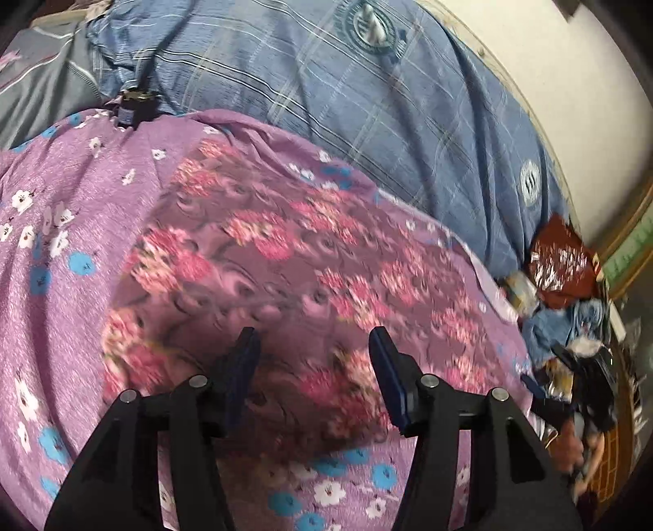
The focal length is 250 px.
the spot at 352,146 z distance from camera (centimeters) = 36.6
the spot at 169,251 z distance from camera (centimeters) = 13.7
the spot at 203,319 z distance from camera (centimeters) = 12.5
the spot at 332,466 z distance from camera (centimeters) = 11.5
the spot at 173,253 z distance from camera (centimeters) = 13.8
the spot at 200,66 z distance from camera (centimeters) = 25.9
